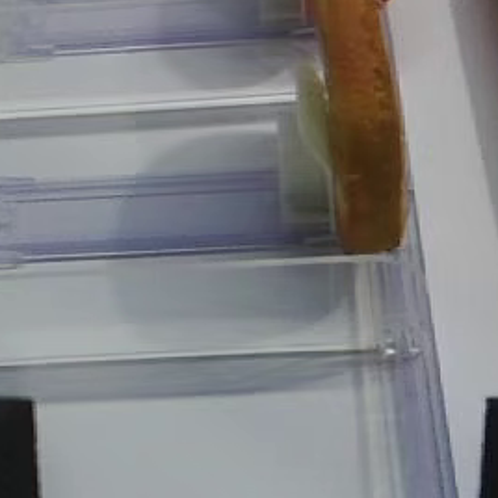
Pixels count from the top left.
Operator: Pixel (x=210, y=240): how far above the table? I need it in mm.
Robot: approximately 0 millimetres
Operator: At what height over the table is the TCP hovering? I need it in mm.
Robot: approximately 166 millimetres
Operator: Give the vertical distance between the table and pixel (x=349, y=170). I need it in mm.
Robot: approximately 71 millimetres
